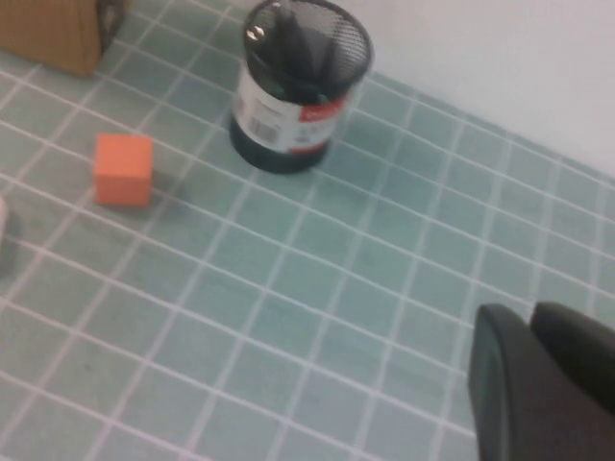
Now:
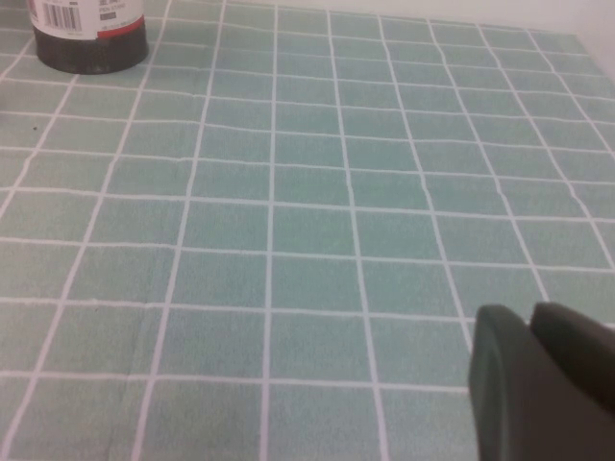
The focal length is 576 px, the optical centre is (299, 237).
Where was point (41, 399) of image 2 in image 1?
out of view
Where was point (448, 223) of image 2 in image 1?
out of view
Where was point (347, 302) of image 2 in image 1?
out of view
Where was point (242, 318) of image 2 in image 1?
out of view
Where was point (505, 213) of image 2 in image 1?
out of view
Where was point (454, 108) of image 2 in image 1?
hidden
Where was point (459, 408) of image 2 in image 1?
out of view
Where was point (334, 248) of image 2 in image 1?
out of view
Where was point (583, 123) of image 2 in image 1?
out of view
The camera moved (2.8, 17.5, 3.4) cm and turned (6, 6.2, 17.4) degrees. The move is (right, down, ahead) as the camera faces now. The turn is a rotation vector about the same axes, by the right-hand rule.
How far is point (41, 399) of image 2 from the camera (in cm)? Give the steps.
Same point in image 1: out of view, so can't triangulate
Estimated depth: about 22.1 cm
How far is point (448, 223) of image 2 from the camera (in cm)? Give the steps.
Same point in image 1: out of view, so can't triangulate
Estimated depth: about 32.7 cm
